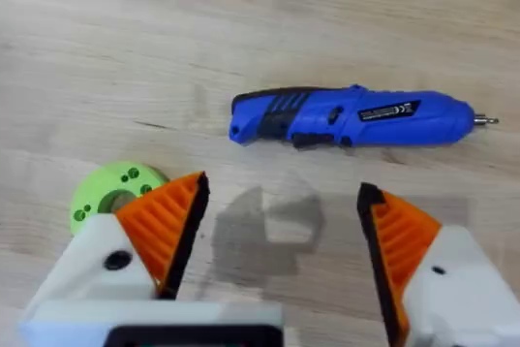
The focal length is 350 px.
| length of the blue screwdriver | 20 centimeters |
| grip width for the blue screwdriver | 5 centimeters |
